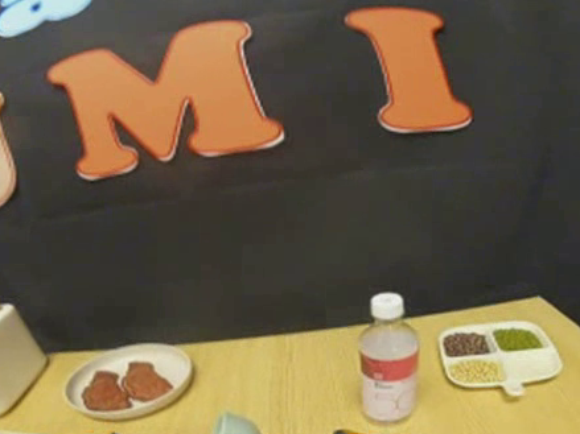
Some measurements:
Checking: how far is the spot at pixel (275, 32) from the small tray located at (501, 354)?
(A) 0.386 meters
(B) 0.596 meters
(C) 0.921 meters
B
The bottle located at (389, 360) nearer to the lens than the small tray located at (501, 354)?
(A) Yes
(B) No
A
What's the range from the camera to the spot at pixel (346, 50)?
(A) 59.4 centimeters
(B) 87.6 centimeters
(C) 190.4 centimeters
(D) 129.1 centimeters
A
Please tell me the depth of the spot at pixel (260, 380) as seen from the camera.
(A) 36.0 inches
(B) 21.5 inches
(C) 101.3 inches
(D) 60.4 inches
B
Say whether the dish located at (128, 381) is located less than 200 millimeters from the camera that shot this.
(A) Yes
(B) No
B
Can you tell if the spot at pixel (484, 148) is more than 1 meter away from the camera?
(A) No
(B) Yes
A
